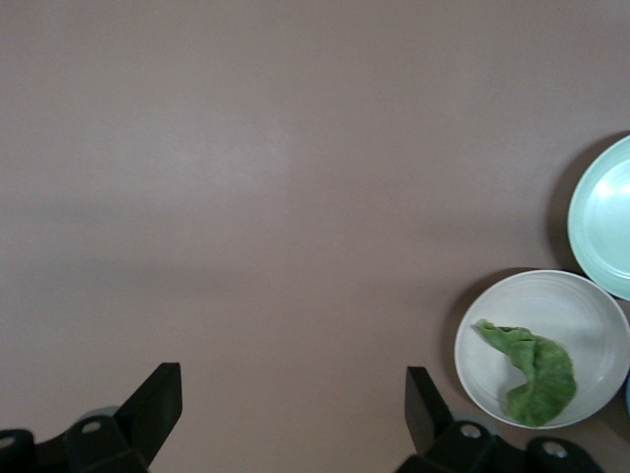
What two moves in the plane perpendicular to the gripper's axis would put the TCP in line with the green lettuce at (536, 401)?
Shift 0.276 meters right and 0.159 meters down.

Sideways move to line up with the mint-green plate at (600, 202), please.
Around 0.333 meters right.

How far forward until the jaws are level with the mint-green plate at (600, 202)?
Close to 0.277 meters.

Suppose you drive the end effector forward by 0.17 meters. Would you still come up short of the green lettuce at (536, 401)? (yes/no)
Yes.

